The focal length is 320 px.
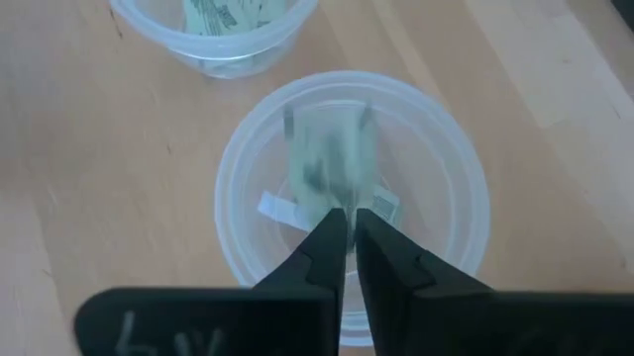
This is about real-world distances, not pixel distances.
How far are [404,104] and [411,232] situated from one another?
0.226 ft

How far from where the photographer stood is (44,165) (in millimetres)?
167

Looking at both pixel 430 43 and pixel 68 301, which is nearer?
pixel 68 301

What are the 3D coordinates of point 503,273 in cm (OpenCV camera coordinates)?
(9.9, 5.0, 16.7)

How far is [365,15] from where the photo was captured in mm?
206

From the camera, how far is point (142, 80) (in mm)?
183

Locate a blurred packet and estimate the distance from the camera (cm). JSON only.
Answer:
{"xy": [327, 157], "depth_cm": 13.5}

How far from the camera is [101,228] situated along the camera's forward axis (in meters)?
0.16

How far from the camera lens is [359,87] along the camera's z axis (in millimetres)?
134

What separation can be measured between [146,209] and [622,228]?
0.26 meters

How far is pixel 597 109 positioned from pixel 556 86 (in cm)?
2.8

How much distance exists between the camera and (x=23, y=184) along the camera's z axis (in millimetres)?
164

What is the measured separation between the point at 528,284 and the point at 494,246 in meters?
0.03

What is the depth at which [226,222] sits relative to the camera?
0.12m

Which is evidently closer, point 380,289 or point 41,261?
point 380,289

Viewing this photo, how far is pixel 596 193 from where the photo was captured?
7.17 inches

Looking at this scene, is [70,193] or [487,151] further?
[487,151]

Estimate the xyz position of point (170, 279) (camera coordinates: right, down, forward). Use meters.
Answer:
(-0.071, 0.050, 0.156)
